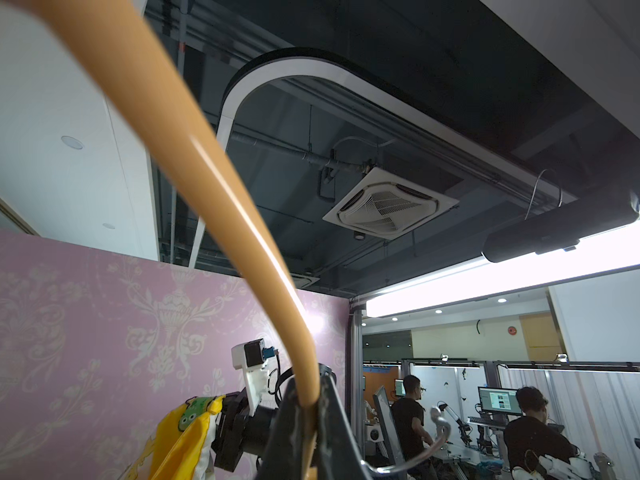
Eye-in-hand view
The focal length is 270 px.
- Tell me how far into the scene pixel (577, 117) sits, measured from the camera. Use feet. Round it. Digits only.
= 7
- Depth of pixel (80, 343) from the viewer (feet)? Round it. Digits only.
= 2
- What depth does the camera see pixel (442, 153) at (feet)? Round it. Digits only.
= 8
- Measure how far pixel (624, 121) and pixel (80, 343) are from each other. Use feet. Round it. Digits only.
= 7
